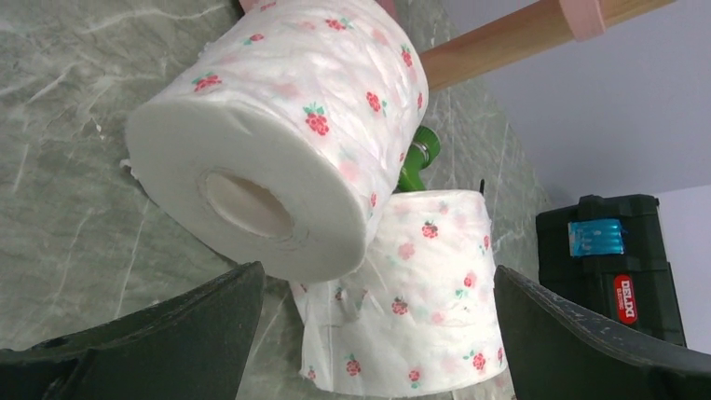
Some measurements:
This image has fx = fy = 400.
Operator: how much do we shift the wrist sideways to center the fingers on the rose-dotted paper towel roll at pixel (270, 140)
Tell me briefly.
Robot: Something like 3.8 centimetres left.
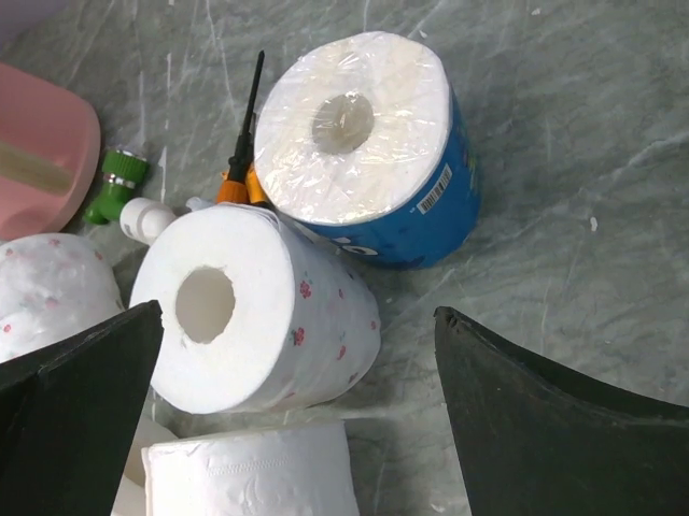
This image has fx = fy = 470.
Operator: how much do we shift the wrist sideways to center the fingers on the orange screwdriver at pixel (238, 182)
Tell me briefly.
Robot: Something like 5.3 centimetres left.
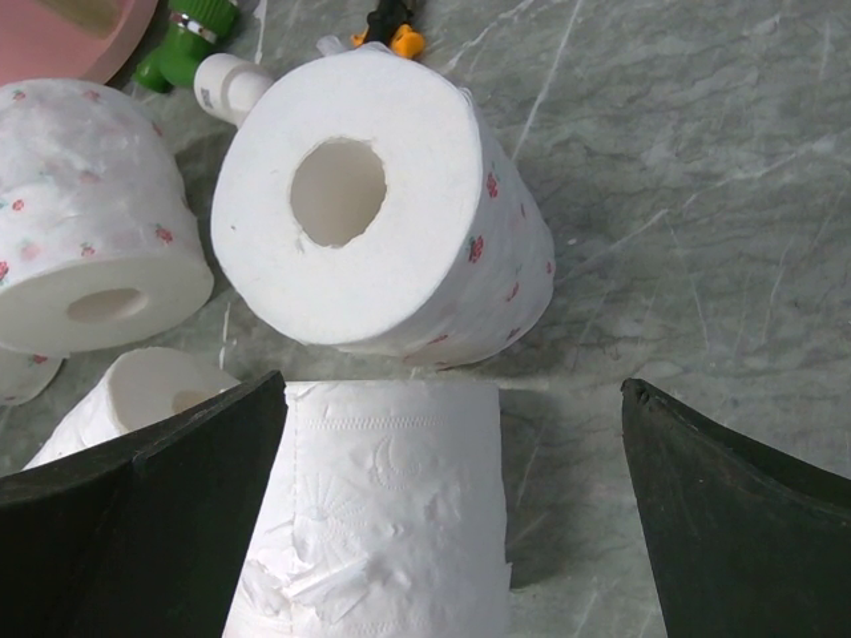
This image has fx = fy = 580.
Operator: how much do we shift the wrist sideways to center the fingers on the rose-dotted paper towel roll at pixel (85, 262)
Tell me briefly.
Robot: Something like 17.9 centimetres left.
